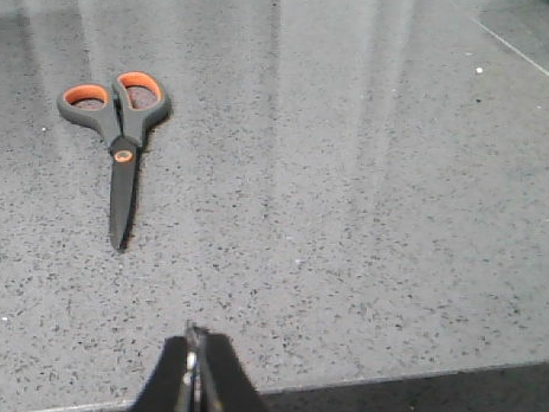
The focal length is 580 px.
<question>gripper has to go right for the scissors at <95, 107>? Yes or no?</question>
<answer>No.</answer>
<question>Quick check: fingertips to the scissors at <95, 107>, along the approach axis, how far? A rough figure will do.</question>
<answer>0.34 m.</answer>
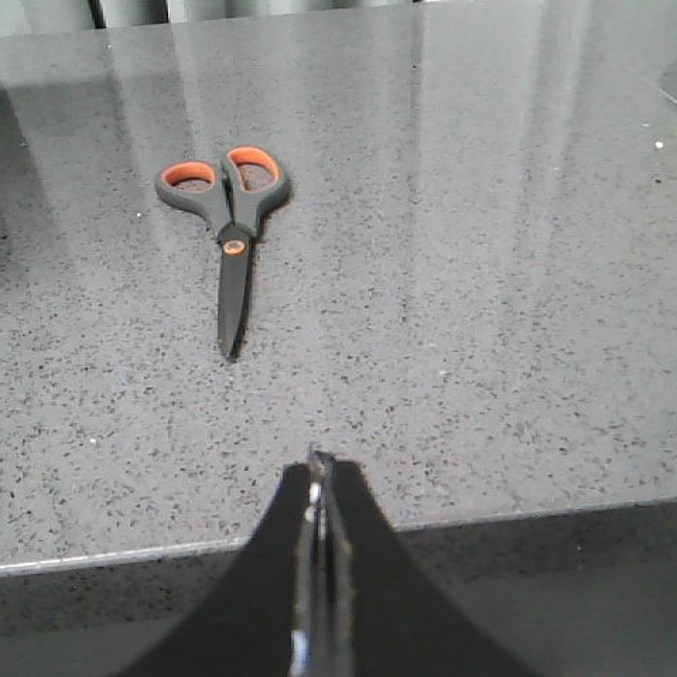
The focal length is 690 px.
<question>gripper has to go right for the scissors at <222, 194>? Yes or no?</question>
<answer>No.</answer>
<question>Quick check: fingertips to the scissors at <222, 194>, along the approach axis, how far? A rough figure will do.</question>
<answer>0.31 m.</answer>
